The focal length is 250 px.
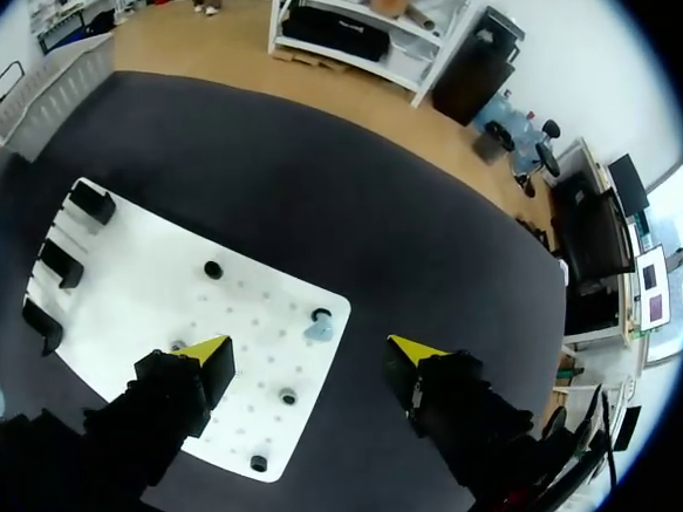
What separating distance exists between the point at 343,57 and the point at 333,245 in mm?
1761

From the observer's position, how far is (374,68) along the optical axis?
1.346 meters

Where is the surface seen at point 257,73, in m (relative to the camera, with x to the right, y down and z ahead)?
(-0.516, -1.189, 1.217)

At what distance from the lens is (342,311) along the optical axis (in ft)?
0.577

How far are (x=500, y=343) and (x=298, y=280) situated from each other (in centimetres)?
22.2

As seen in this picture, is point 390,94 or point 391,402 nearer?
point 391,402

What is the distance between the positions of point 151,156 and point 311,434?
28.0cm

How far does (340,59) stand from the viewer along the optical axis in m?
1.329

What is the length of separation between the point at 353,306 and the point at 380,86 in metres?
1.813

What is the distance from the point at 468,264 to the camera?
22.9 cm

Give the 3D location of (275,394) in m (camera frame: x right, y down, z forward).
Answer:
(-0.043, 0.095, 0.147)

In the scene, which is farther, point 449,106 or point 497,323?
point 449,106

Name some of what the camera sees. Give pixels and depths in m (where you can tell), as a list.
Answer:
- board (135, 272): 0.139 m
- earbud (319, 323)
- nearby peg (288, 396): 0.142 m

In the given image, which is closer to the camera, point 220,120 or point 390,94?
point 220,120

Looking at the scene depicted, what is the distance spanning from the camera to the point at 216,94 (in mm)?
213

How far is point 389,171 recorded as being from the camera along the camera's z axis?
23.4 centimetres

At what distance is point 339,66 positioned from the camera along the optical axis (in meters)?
1.367

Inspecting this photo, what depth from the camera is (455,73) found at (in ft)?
4.145
